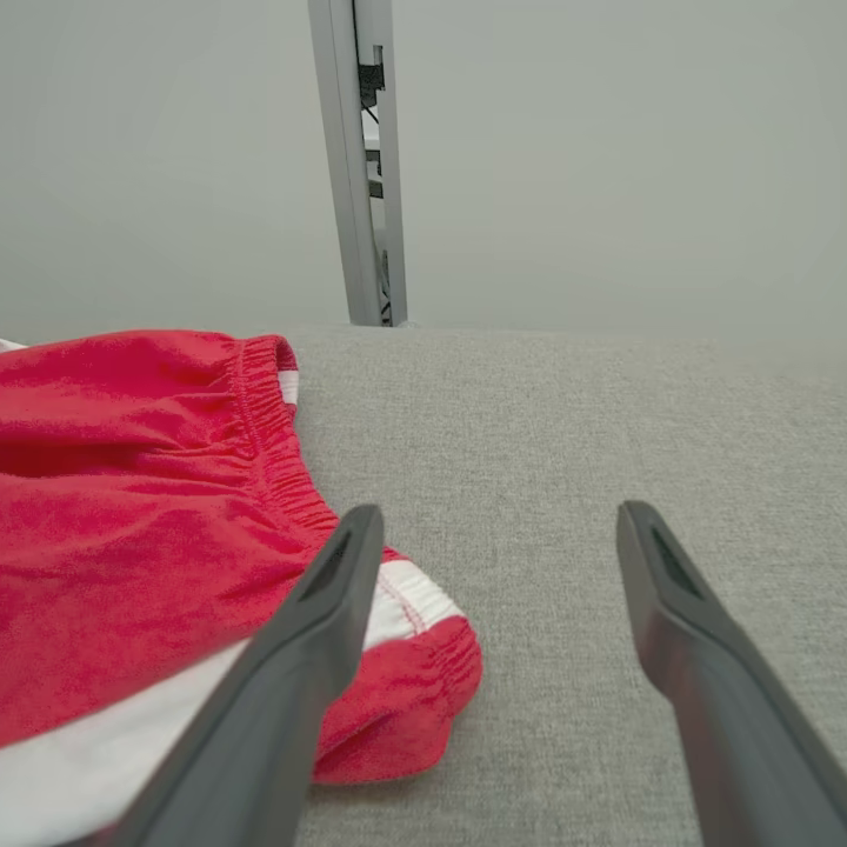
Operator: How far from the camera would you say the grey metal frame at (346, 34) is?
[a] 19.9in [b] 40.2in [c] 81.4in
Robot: a
